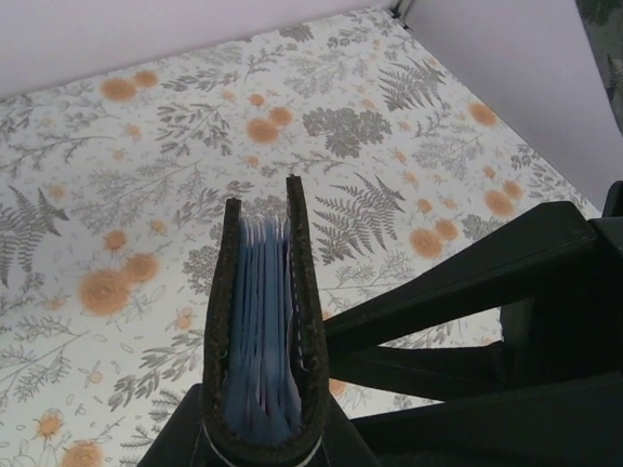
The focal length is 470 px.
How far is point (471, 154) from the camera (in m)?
0.653
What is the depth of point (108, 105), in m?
0.547
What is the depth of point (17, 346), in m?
0.389
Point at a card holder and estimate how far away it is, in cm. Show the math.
Pixel: (264, 375)
Edge pixels: (205, 331), (321, 324)
Size in pixels = √((321 - 205)² + (331 - 324)²) = 116 px
Actual size ≈ 1.8 cm
Distance = focal length × actual size / size in pixels = 470 × 1.8 / 116 = 7.3 cm
